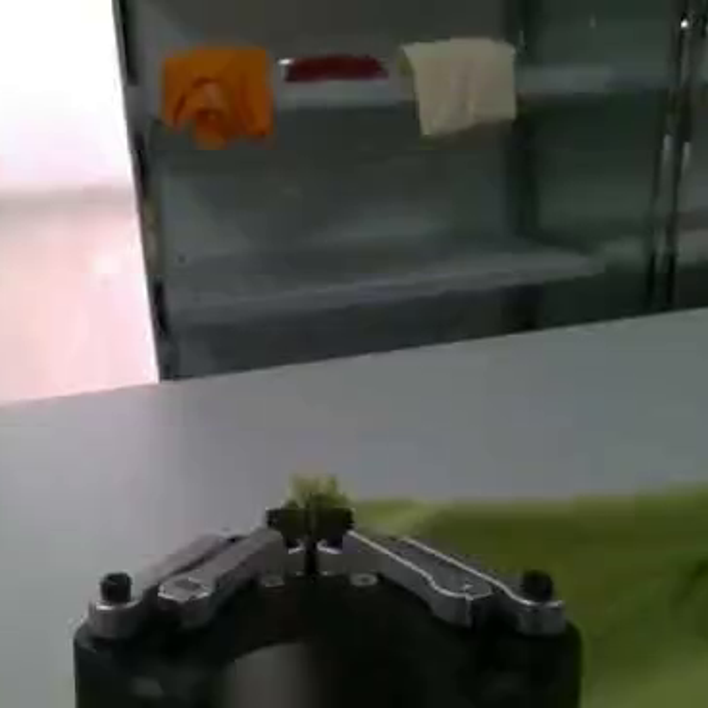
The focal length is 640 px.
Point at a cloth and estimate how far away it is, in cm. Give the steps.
Pixel: (216, 77)
Endpoints: (164, 98), (272, 98)
Apparent size = 272 - 164 = 108 px
True size: about 17.9 cm
Distance from the camera = focal length * true size / apparent size = 640 * 17.9 / 108 = 106.1 cm
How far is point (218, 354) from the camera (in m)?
1.536
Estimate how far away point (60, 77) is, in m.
1.517
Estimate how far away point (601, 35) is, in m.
1.471
